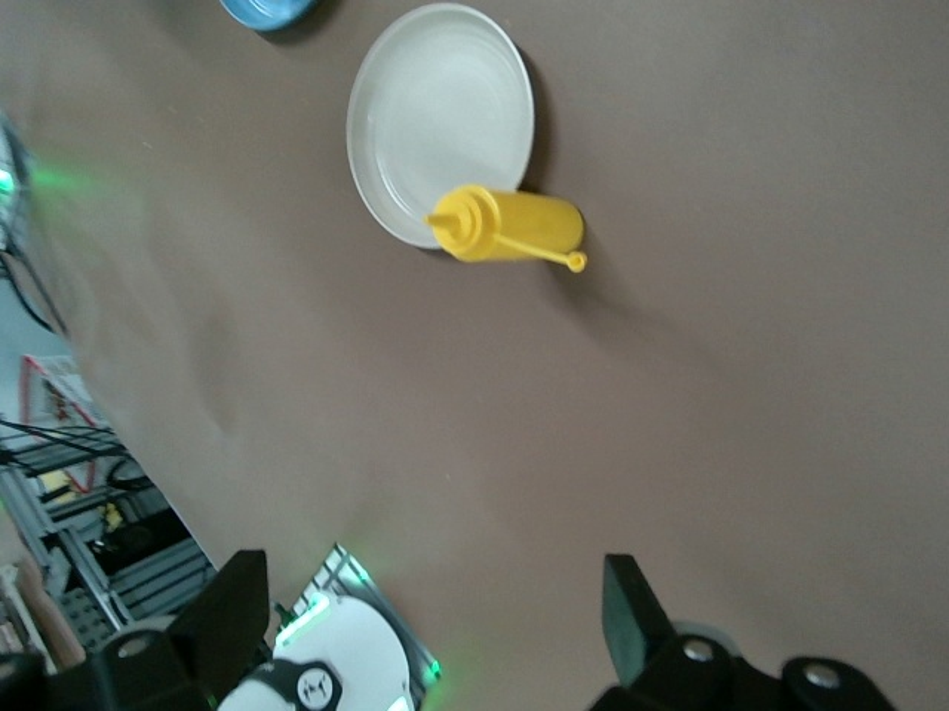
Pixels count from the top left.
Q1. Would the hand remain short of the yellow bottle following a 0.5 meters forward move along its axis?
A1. No.

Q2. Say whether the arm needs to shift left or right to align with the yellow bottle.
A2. I'm going with right.

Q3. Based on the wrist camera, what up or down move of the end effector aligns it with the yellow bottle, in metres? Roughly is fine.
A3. Approximately 0.12 meters up.

